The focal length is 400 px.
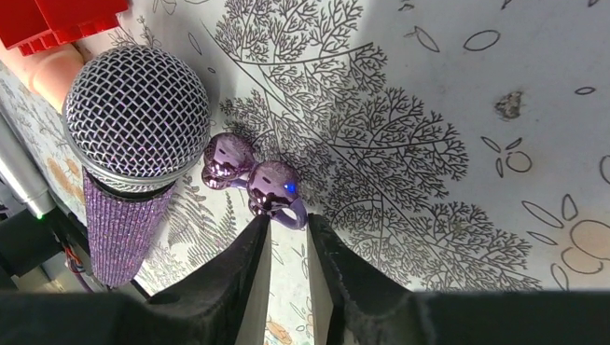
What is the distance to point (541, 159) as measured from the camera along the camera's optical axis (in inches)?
3.61

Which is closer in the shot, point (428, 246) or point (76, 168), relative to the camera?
point (428, 246)

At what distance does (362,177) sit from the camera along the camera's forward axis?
0.13 m

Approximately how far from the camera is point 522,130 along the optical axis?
0.09 m

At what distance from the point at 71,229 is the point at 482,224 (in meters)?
0.45

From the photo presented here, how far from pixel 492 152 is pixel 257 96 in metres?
0.08

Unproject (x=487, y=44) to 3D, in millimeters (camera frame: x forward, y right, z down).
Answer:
(86, 39, -27)

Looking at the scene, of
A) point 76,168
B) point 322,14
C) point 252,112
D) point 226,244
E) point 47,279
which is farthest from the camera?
point 47,279

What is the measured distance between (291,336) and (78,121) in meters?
0.16

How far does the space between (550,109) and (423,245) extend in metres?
0.06

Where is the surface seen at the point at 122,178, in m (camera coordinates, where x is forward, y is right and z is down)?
(0.135, -0.062, 0.002)

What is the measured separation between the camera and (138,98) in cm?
12.5

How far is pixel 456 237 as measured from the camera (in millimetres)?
118

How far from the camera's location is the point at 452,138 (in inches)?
4.04

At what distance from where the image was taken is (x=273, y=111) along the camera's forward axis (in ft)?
0.46

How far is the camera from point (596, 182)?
8.7cm

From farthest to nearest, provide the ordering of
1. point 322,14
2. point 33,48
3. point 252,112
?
1. point 33,48
2. point 252,112
3. point 322,14

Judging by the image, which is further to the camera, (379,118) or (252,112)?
(252,112)

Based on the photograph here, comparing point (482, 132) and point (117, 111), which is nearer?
point (482, 132)

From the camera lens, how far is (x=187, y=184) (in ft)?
0.68

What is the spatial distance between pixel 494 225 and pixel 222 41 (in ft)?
0.34

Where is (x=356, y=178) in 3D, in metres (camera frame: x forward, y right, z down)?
(0.130, 0.016, 0.002)

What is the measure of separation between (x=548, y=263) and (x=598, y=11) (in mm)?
61
